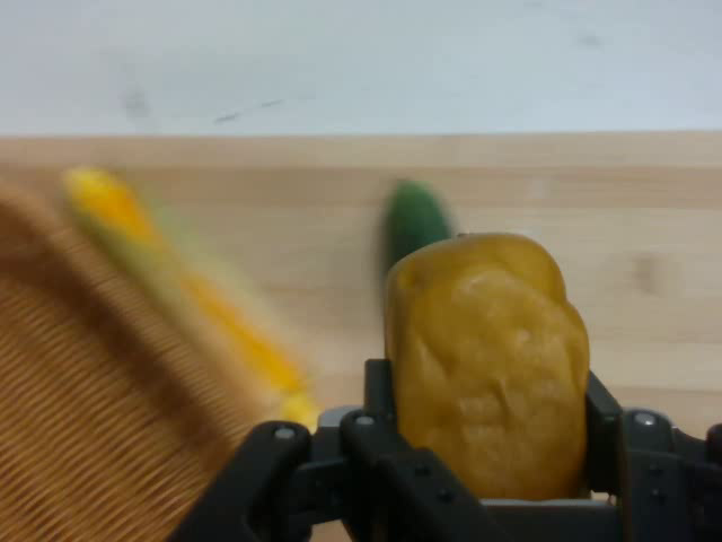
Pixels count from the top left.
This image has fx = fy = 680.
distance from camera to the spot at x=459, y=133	38.9 cm
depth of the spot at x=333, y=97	40.3 cm
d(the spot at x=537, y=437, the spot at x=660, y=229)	26.5 cm
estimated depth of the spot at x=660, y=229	36.7 cm
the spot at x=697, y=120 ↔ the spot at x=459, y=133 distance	12.9 cm
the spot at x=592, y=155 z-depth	37.9 cm
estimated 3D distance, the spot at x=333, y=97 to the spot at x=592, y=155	15.1 cm
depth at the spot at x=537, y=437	13.9 cm
